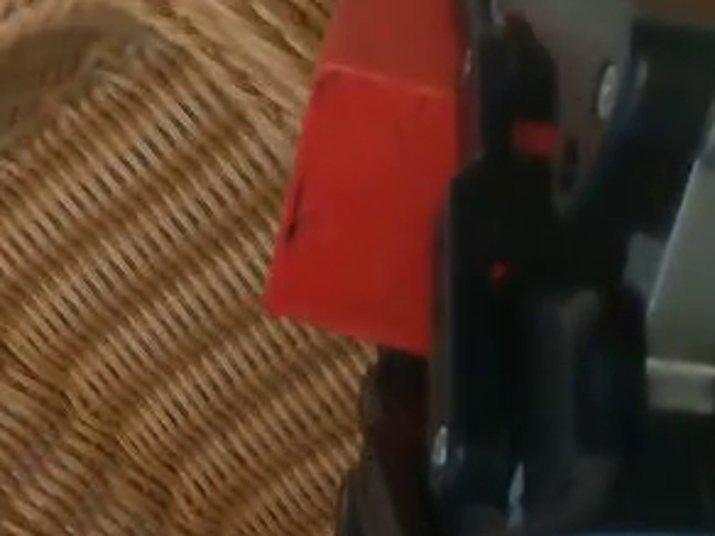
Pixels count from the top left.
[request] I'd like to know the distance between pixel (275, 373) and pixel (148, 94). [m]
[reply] Roughly 0.099 m
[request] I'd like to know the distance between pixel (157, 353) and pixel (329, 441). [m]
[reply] Roughly 0.061 m
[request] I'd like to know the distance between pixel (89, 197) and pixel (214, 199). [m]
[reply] Roughly 0.038 m
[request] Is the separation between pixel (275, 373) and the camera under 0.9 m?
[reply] Yes
